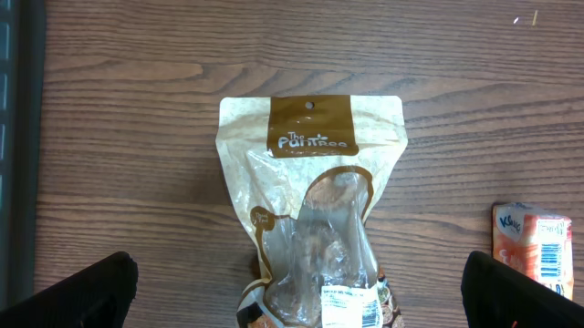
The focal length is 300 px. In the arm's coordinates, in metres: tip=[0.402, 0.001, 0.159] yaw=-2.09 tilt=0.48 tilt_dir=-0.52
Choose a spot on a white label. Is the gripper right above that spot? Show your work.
White label: at (351, 306)
Where the gripper would land: (291, 211)
Gap right in the image ≈ 0.049 m
Gap up in the image ≈ -0.073 m
Image right, in the arm's axes = (cos(yaw), sin(yaw)) = (cos(-2.09), sin(-2.09)) = (-0.496, -0.868)
Image up, in the arm's axes = (-sin(yaw), cos(yaw)) = (0.868, -0.496)
Move = gap right × image right + gap up × image up = 0.049 × (-0.496, -0.868) + (-0.073) × (0.868, -0.496) = (-0.088, -0.006) m
Target = tip + move = (0.402, 0.001) + (-0.088, -0.006) = (0.314, -0.005) m
Distance to move = √((-0.088)² + (-0.006)²) = 0.088 m
Lined up (within 0.02 m)? 0.088 ≥ 0.02, so no
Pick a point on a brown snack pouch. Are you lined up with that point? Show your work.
Brown snack pouch: at (311, 148)
Where the gripper would land: (291, 211)
Gap right in the image ≈ 0.015 m
Gap up in the image ≈ 0.049 m
Image right, in the arm's axes = (cos(yaw), sin(yaw)) = (cos(-2.09), sin(-2.09)) = (-0.496, -0.868)
Image up, in the arm's axes = (-sin(yaw), cos(yaw)) = (0.868, -0.496)
Move = gap right × image right + gap up × image up = 0.015 × (-0.496, -0.868) + 0.049 × (0.868, -0.496) = (0.035, -0.037) m
Target = tip + move = (0.402, 0.001) + (0.035, -0.037) = (0.437, -0.036) m
Distance to move = √(0.035² + (-0.037)²) = 0.051 m
Lined up (within 0.02 m)? 0.051 ≥ 0.02, so no
